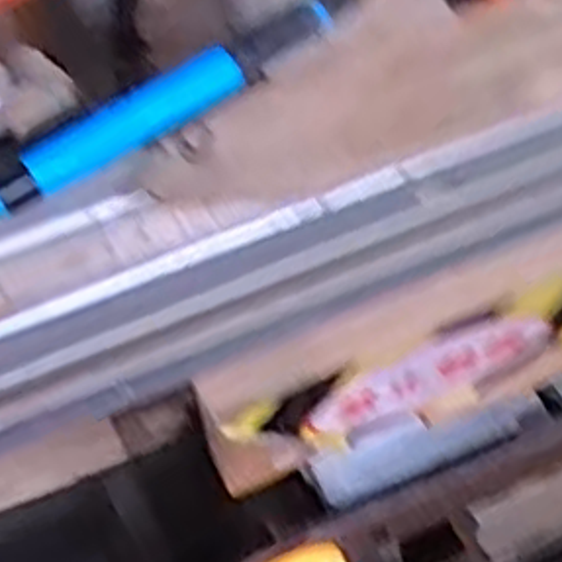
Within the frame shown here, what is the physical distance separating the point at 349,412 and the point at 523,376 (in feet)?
0.303

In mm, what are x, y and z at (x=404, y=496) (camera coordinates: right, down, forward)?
(59, 102, 530)

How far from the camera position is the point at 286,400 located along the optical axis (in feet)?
1.356

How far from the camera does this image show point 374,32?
33.6cm

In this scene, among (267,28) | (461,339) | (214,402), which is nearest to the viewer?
(267,28)

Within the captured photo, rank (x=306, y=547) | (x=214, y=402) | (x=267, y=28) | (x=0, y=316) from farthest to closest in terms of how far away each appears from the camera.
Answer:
(x=306, y=547) → (x=214, y=402) → (x=267, y=28) → (x=0, y=316)

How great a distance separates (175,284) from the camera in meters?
0.321

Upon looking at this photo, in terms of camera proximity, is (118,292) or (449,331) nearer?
(118,292)

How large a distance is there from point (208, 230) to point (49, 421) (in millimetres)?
88

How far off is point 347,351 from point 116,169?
0.445 ft

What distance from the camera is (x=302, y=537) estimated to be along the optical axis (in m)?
0.513

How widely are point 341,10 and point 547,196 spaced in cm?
9.5

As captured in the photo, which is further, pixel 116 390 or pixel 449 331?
pixel 449 331

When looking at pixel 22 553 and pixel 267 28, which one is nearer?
pixel 267 28

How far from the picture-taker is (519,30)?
33.1 centimetres

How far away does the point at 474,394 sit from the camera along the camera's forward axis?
48.5 cm

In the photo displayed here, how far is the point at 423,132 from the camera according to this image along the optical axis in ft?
1.048

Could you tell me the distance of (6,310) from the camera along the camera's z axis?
11.88 inches

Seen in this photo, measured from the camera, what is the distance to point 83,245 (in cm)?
30.6

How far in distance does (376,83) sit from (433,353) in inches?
5.71

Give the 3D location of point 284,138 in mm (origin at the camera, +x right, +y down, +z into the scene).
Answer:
(1, -40, 314)

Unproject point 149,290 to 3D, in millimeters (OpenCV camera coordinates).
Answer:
(-37, 3, 316)

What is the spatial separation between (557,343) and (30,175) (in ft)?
0.861
